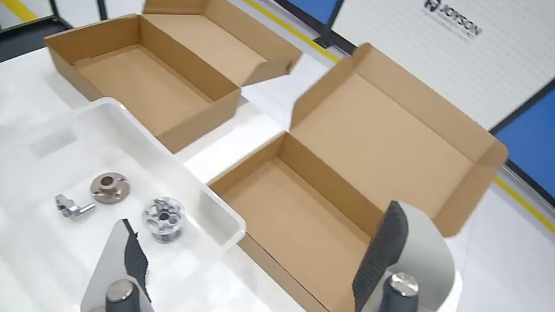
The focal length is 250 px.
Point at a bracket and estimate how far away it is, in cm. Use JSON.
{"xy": [74, 208], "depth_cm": 34.9}
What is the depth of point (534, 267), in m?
1.34
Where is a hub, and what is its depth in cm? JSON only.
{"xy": [110, 186], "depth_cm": 37.5}
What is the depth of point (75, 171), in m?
0.39
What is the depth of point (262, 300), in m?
0.37
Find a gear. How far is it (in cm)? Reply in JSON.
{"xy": [164, 219], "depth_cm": 36.0}
